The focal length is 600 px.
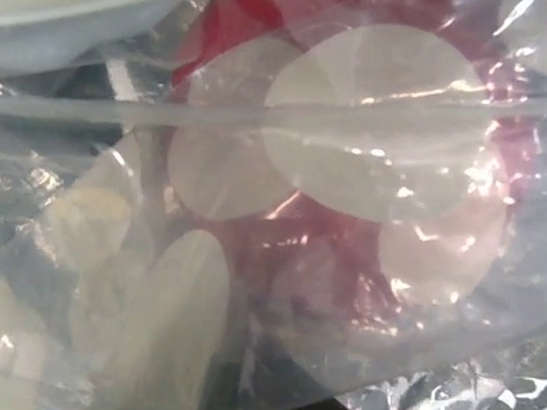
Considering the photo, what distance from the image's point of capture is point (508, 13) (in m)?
0.16

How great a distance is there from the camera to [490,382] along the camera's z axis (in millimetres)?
172

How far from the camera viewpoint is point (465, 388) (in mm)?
173

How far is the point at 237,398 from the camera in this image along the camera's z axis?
3.53 inches

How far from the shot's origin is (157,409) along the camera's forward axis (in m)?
0.08
